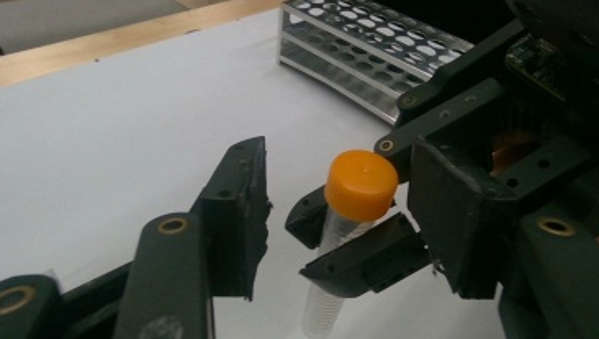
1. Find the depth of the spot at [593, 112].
The spot at [593, 112] sits about 108 mm away.
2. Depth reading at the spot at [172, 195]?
The depth is 270 mm.
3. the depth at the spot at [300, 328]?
About 213 mm from the camera.
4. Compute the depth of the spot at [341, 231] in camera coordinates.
118 mm, roughly.
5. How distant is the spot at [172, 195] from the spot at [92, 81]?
I get 182 mm.
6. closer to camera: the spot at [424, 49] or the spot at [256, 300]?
The spot at [256, 300] is closest.
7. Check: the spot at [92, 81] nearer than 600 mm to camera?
yes
